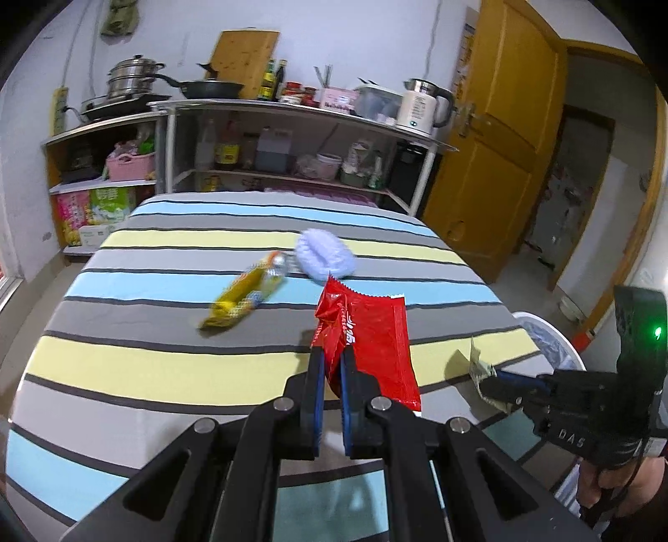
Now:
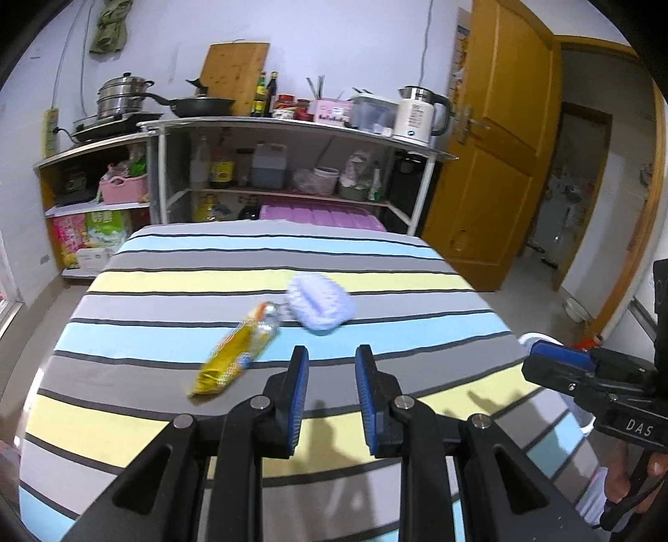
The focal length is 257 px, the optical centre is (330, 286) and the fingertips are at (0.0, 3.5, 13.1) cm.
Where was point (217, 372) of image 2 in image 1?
[229, 306]
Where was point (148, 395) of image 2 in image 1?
[160, 330]
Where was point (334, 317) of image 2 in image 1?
[338, 268]
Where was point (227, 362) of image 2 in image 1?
[239, 297]
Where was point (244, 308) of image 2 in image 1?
[255, 258]
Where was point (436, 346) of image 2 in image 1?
[432, 305]
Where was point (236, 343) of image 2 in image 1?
[248, 281]
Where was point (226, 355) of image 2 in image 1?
[238, 292]
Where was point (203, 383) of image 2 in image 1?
[215, 313]
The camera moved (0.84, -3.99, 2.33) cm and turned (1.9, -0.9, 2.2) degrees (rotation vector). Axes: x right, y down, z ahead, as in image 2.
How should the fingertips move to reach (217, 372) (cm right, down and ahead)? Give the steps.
Same point in image 1: (229, 306)
Lens distortion: too large to triangulate
Estimated depth ~ 16.9 cm
Right of the camera ~ -8.3 cm
Down from the camera ~ 6.4 cm
From the fingertips = (right, down, depth) - fingertips = (-8.3, 6.4, 16.9) - (0.0, 3.5, 13.1) = (-8.3, 2.9, 3.8) cm
Between the fingers? no
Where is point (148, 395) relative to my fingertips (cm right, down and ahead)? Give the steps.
Same point in image 1: (160, 330)
Lens distortion: too large to triangulate
Estimated depth ~ 15.3 cm
Right of the camera ~ -14.5 cm
Down from the camera ~ 8.7 cm
From the fingertips = (right, down, depth) - fingertips = (-14.5, 8.7, 15.3) - (0.0, 3.5, 13.1) = (-14.5, 5.2, 2.2) cm
Between the fingers? no
